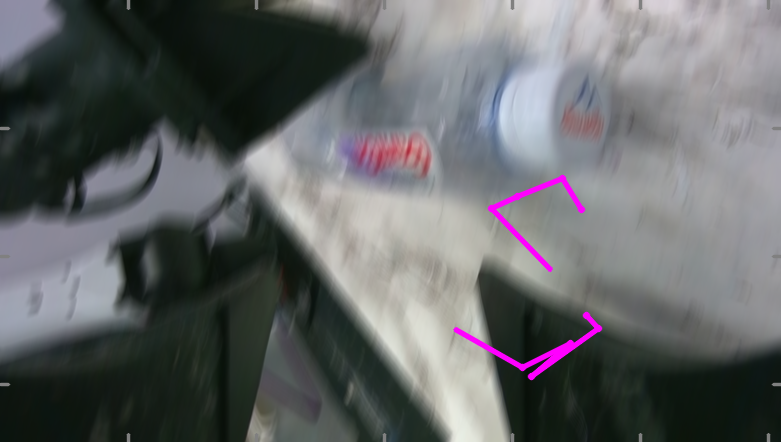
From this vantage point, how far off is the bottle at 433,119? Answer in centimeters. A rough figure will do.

~13 centimetres.

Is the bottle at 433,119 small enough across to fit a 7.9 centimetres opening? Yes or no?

Yes.

